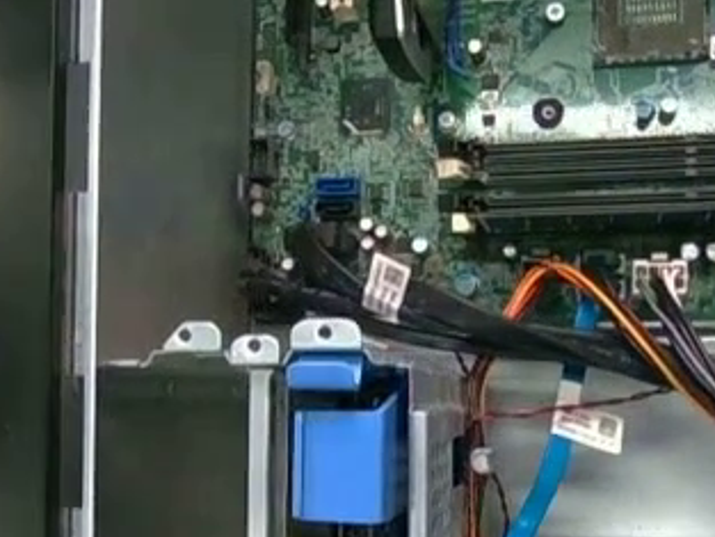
Compute the depth of the green motherboard located at x=663, y=39 in camera coordinates. Give it in centimeters. Roughly is fine. 34 cm.
Please give distance of pixel x=67, y=266 from the green motherboard located at x=663, y=39. Give it in centimeters. Roughly is fine. 24 cm.
How far does pixel x=65, y=259 sit from pixel x=707, y=435, in centimeters? Roughly is fine. 24 cm.
What's the depth of pixel x=378, y=234 in this frame, in centimeters? Roughly is fine. 36 cm.
camera to pixel x=99, y=325 distance pls
Give it in centimeters. Roughly is fine. 22 cm.
Depth to pixel x=371, y=327, please. Give it in centimeters. Roughly is fine. 30 cm.
Of pixel x=67, y=266 and pixel x=480, y=293, which lies nearer to the camera? Pixel x=67, y=266.
